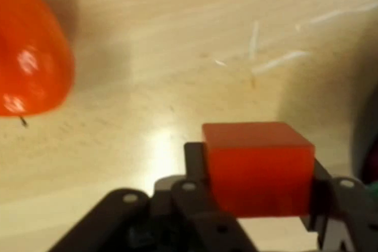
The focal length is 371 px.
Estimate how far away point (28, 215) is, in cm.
36.1
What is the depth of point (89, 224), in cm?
10.3
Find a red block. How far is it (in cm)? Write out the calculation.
Location: (260, 173)
Edges: (205, 171), (313, 168)
Size in pixels = √((313 − 205)² + (171 − 168)²) = 108 px
Actual size ≈ 4.0 cm
Depth = focal length × actual size / size in pixels = 371 × 4.0 / 108 = 13.7 cm
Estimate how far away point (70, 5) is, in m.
0.246
